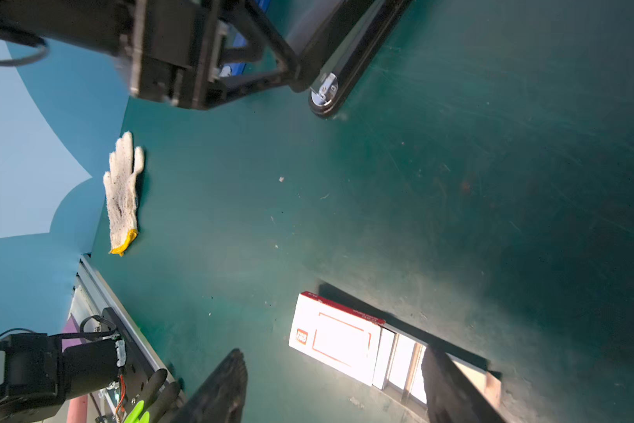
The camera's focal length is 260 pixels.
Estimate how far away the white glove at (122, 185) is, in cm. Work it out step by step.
Real span ≈ 22.2 cm
Edges: (116, 253), (127, 131)
Span in pixels = √((127 - 116)² + (253 - 131)²) = 122 px
Distance from the camera = focal length × real span / span in pixels = 260 × 22.2 / 122 = 47.3 cm
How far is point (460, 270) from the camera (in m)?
0.17
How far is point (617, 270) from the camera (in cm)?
12.8
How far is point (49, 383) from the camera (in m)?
0.31
